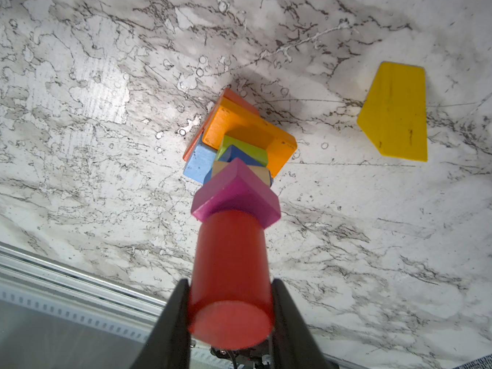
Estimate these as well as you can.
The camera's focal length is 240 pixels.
If the camera focused exactly on the orange brick @ (233, 121), would the red cylinder @ (231, 305) be blurred because it lies in front of the focus or behind the focus? in front of the focus
Reading the picture upward from its lower edge, which comes last, the magenta block @ (235, 190) or the orange brick @ (233, 121)? the orange brick
